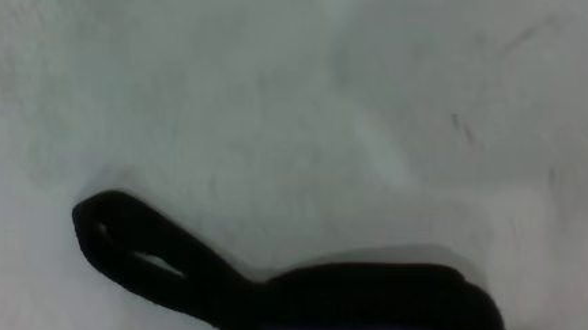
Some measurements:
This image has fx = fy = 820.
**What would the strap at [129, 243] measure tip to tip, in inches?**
1.8 in

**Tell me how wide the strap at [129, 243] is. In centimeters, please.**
1.8 cm

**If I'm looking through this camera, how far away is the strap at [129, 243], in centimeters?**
19.4 cm

